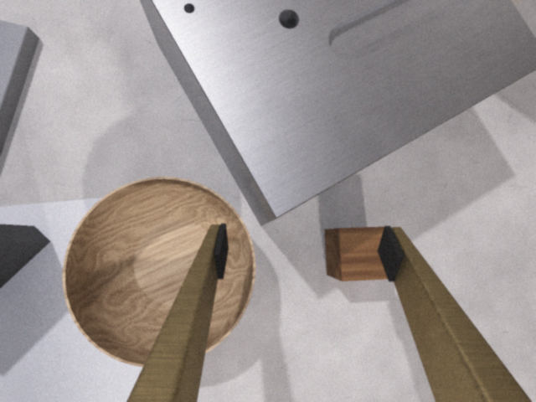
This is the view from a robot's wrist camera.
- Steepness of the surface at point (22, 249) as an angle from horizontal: 90°
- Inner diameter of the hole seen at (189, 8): 0.5 cm
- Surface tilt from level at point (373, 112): 0°
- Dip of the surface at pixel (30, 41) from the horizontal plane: 90°
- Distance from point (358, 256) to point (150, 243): 12.3 cm
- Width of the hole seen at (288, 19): 0.9 cm
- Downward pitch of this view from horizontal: 81°
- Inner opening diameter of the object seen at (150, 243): 8.8 cm
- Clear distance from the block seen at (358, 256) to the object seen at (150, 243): 4.8 cm
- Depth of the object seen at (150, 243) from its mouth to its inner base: 3.9 cm
